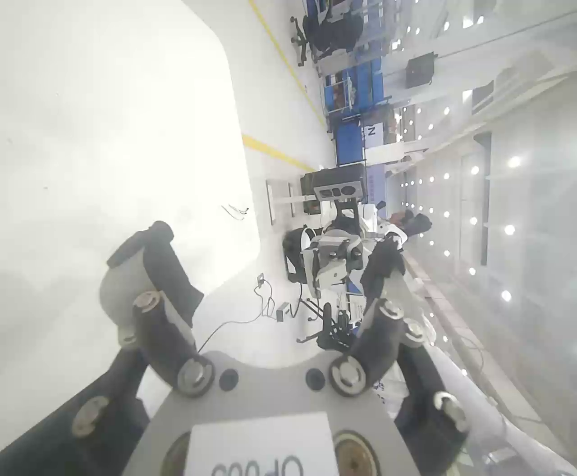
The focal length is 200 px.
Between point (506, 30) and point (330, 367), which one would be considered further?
point (506, 30)

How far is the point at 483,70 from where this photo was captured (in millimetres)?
4406

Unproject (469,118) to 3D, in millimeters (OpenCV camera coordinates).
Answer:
(4606, -2820, 4815)

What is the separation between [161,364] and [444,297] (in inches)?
300.01

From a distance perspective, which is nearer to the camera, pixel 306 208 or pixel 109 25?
pixel 109 25

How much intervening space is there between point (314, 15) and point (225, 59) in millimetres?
4610

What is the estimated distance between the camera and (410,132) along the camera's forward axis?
243.10 inches

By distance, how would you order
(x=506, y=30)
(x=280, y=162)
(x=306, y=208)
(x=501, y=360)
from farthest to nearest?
(x=501, y=360), (x=506, y=30), (x=306, y=208), (x=280, y=162)

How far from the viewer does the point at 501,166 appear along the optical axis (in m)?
4.431

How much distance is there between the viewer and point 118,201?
0.282 m

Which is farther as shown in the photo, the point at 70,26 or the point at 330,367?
the point at 70,26

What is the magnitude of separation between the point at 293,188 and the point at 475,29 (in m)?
5.454

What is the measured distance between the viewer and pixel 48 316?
0.699ft

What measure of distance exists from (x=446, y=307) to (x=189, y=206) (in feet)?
23.982

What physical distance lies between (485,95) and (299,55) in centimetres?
435.2

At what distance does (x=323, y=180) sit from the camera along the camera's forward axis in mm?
271

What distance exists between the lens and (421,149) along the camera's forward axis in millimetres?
6063

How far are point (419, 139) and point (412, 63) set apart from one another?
2.043m

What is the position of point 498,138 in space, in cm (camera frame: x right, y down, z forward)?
(494.0, -218.2, 447.9)

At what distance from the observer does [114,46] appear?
287 mm

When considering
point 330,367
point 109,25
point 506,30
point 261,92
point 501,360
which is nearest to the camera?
point 330,367

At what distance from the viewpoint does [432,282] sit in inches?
240.71

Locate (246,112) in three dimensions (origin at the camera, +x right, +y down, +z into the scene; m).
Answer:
(-0.295, -1.189, 1.934)
